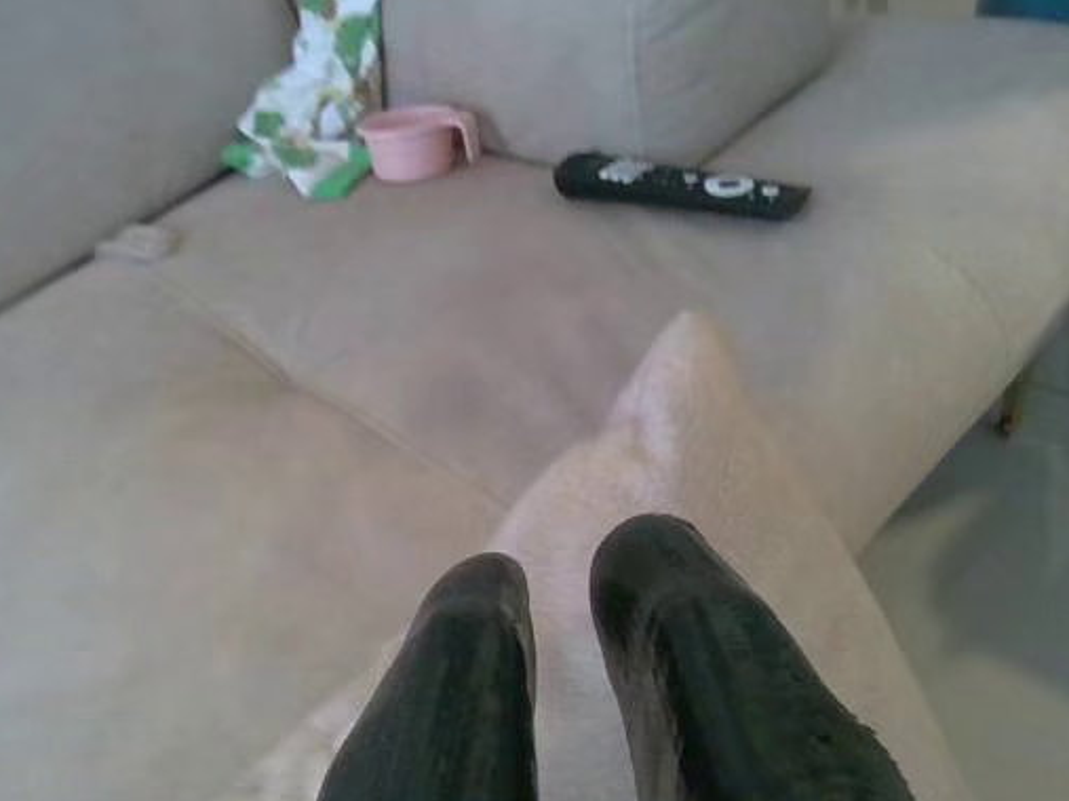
From the camera's viewpoint, the closer of the fabric seen at (648, 66) and the pink cup seen at (410, 140) is the fabric.
For the pink cup seen at (410, 140), the width is 0.084 m.
The pillow seen at (686, 450) has a depth from the camera of 0.209 m.
